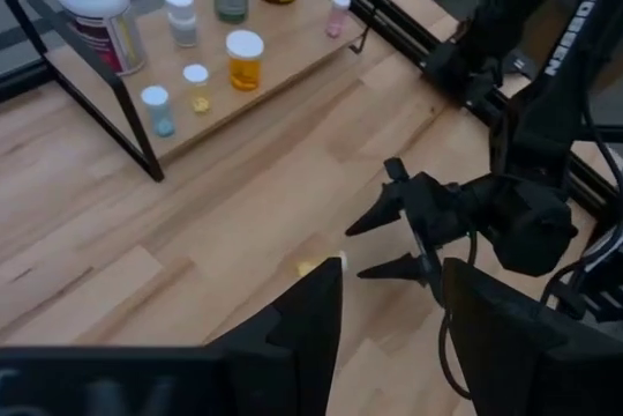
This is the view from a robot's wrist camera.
[request] Left or right of the gripper: the white cap @ x=246, y=45? Reply in plain English.
[reply] Left for the white cap @ x=246, y=45.
[request] To have my jaws aim straight at the white cap @ x=246, y=45, which way in my camera view: up or down? Reply in plain English.
[reply] Up, toward the white cap @ x=246, y=45.
[request] How far past the fingertips, in the pointing direction, is the white cap @ x=246, y=45? In inches, please. Reply in plain English.
[reply] 16 inches or so.
[request] Which direction, up or down in its own view, must the hand go to point right at the pale round cap @ x=154, y=93? Reply in plain English.
[reply] Move the hand up.
[request] Would the gripper still be short of the pale round cap @ x=154, y=93 after advancing 7.1 inches in the direction it points? Return a boolean.
[reply] true
